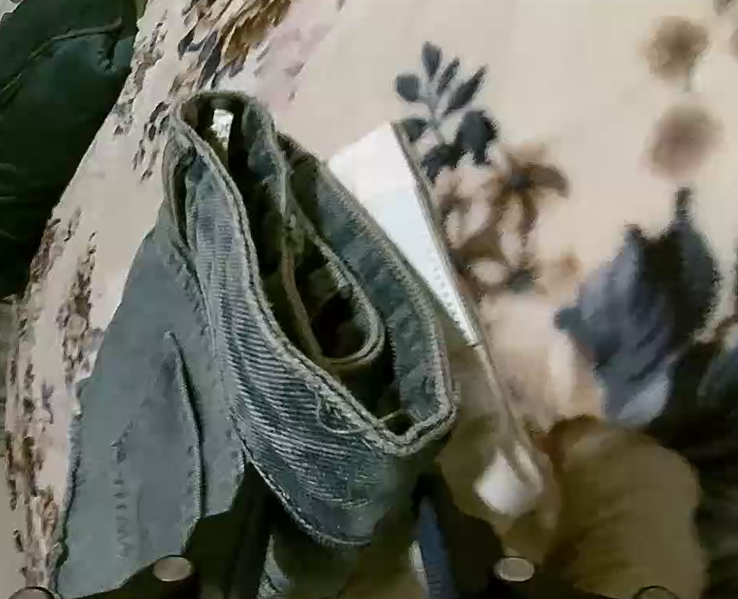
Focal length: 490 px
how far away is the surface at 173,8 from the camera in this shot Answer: It's about 22.8 inches away.
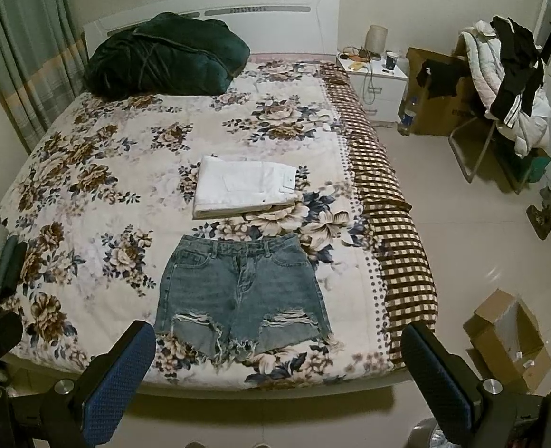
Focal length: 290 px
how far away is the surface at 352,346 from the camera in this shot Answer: It's about 27.4 inches away.
